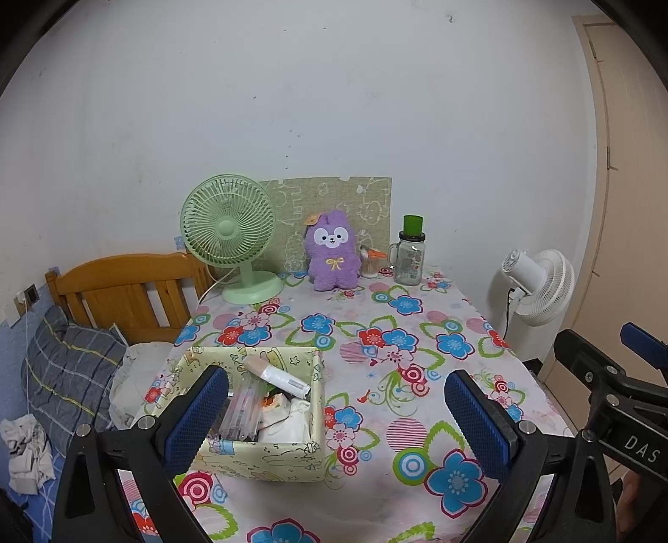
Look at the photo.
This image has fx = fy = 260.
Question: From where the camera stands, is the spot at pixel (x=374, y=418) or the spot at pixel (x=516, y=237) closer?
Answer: spot at pixel (x=374, y=418)

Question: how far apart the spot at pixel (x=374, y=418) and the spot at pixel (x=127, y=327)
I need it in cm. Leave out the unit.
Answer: 101.4

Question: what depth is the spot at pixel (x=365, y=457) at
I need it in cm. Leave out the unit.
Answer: 26.8

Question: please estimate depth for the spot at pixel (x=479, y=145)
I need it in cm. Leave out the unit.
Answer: 69.3

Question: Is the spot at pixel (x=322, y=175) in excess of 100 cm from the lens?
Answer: nope

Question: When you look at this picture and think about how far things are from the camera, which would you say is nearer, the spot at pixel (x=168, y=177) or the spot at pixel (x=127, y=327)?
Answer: spot at pixel (x=168, y=177)

